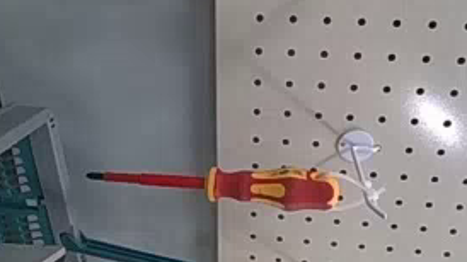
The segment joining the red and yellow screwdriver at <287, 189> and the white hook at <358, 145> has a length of 111 mm.
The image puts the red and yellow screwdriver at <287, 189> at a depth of 269 mm.
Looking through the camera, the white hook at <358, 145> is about 346 mm away.
